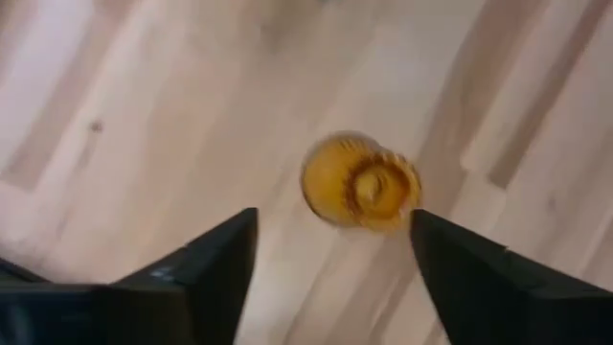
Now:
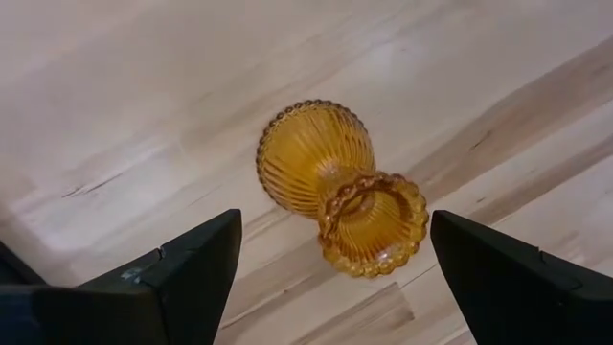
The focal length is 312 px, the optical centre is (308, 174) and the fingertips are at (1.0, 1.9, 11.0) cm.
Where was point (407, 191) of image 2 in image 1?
[397, 165]
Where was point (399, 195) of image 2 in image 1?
[396, 171]
